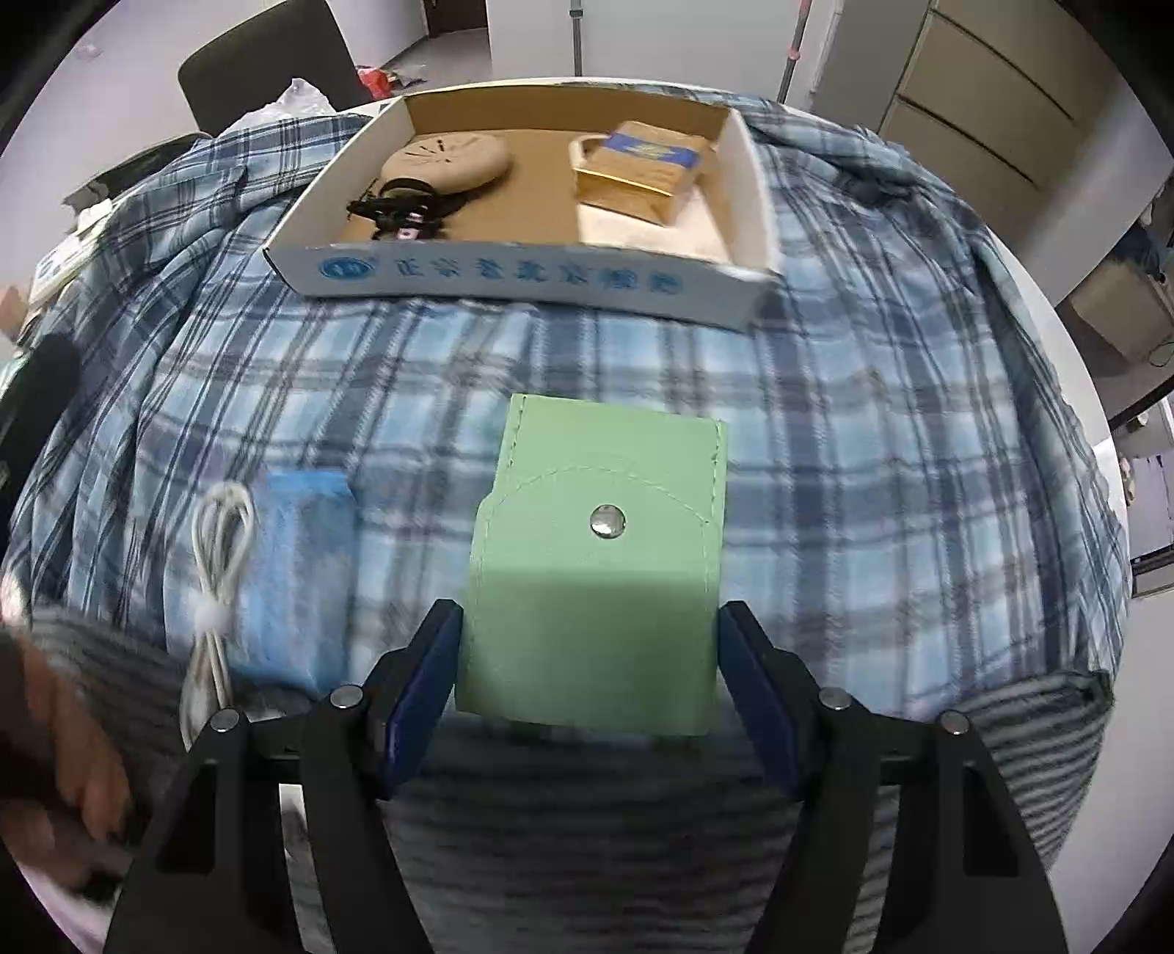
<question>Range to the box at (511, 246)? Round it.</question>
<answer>approx. 16 centimeters</answer>
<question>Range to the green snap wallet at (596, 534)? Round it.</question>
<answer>approx. 12 centimeters</answer>
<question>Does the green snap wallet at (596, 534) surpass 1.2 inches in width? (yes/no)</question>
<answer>yes</answer>
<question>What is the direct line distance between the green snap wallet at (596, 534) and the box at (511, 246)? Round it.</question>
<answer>approx. 12 centimeters</answer>
